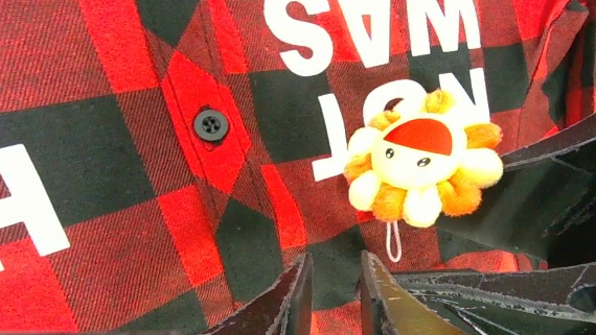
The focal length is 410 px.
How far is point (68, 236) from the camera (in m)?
0.132
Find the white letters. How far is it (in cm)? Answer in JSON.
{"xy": [366, 8], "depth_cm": 17.7}
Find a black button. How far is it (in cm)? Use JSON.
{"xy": [211, 125], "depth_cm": 15.1}
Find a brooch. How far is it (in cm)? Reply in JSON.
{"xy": [422, 171], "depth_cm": 16.0}
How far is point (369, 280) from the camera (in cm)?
12.2
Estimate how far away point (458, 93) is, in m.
0.211
